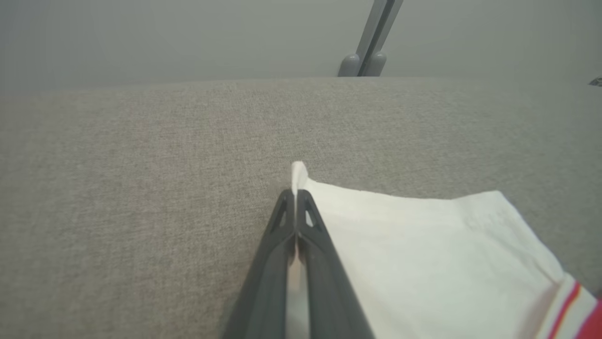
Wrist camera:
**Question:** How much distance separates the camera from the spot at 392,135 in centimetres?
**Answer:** 16.6

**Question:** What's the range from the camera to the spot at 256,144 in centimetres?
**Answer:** 13.6

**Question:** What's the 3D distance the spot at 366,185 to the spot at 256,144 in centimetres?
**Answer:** 6.9

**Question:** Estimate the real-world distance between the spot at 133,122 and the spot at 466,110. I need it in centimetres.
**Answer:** 27.1

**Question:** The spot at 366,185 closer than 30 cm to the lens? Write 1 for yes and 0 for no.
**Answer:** 1

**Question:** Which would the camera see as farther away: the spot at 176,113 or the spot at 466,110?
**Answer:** spot at 466,110

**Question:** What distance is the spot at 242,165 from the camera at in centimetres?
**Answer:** 12.5

